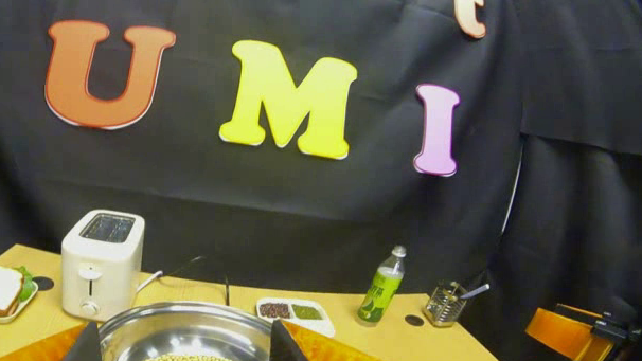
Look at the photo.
### Point to the small divided dish, then give the depth in cm.
[296, 312], 65.8 centimeters

### Where in the image can you see the green bottle?
[382, 284]

### So how far away from us is the spot at [438, 182] in this picture (cm)? Just the number.
99.4

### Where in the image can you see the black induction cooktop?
not in frame

### The spot at [119, 247] is it farther from camera than the spot at [351, 86]? True or false?
false

